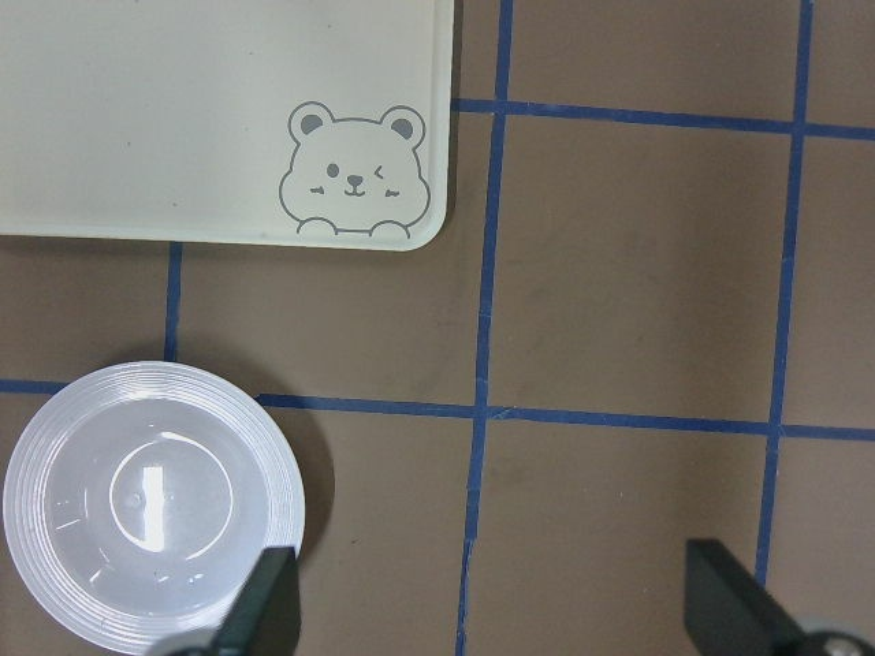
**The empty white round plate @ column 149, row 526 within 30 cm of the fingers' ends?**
no

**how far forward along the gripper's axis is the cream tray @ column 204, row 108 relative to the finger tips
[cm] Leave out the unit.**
35.2

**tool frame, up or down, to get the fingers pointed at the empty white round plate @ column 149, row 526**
down

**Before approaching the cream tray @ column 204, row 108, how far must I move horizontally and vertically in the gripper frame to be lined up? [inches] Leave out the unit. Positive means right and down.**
(-7.7, -7.5)

